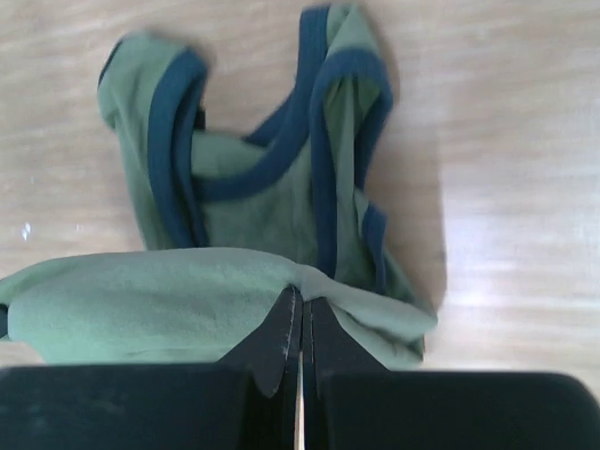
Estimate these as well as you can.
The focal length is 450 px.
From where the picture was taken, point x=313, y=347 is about 4 in away.
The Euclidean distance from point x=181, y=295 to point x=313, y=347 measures 5 in.
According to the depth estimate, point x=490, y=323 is 11 in from the camera.
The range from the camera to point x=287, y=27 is 11 in.
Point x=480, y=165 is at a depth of 10 in.
